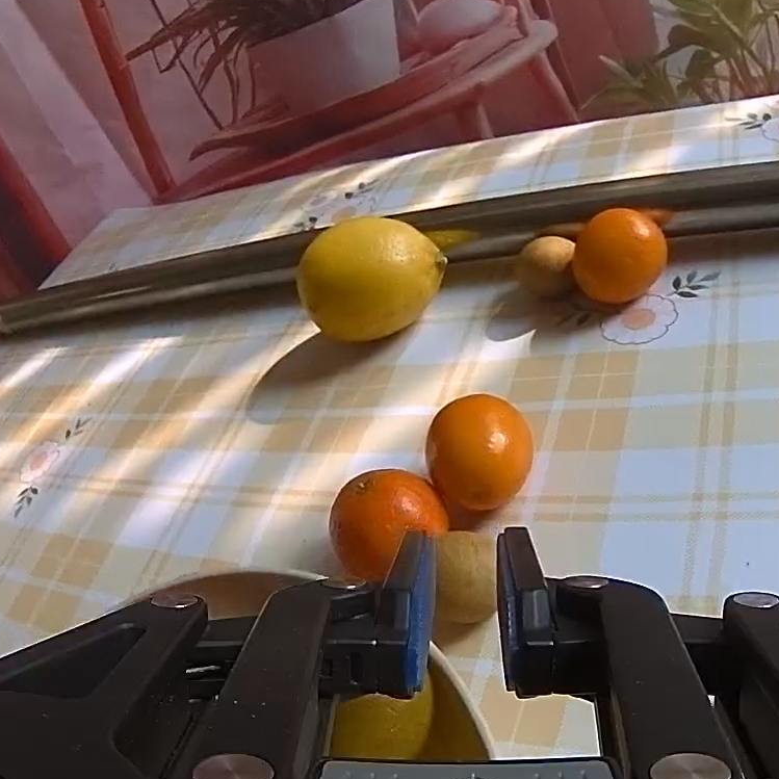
From the viewpoint of someone facing the lens, which side is the yellow fruit located at (369,278) on when compared to the small tan fruit located at (542,268), right or left? Right
With x increasing rightward in the image, would sorting the list [the small tan fruit located at (542,268), the yellow fruit located at (369,278)] by descending x leave it unchanged? Yes
